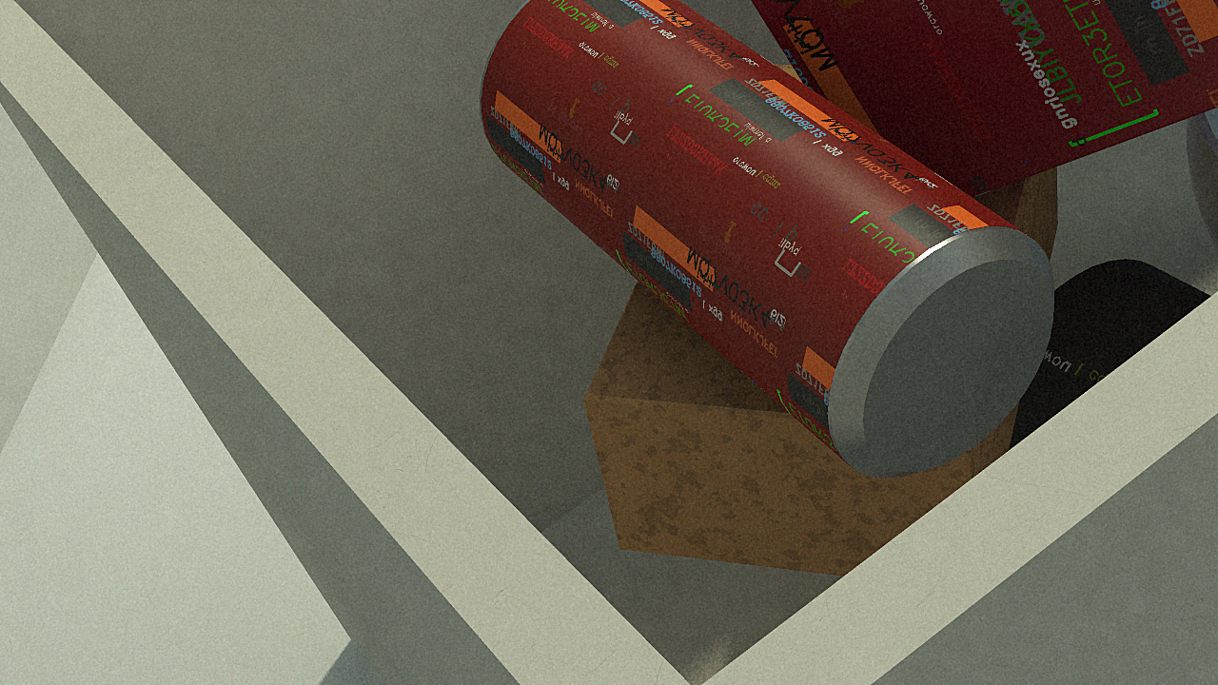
1. Estimate the distance that separates the spot at pixel <36, 143> and the can at pixel <775, 226>. I need it in metres.
0.162
2. The can at pixel <775, 226> vs the spot at pixel <36, 143>: is the first one nearer the camera? Write 1 for yes and 0 for no.
1
3. Which one is farther, camera-wise: the spot at pixel <1149, 480> or the spot at pixel <164, 219>?
spot at pixel <164, 219>
4. Say the depth of the spot at pixel <799, 172>. I need it in metres.
0.346
5. depth check: the spot at pixel <1166, 671> beyond the spot at pixel <924, 21>? Write 1 for yes and 0 for no.
0
6. I'd like the distance from the camera to the spot at pixel <1068, 150>. I need it in metres.
0.385
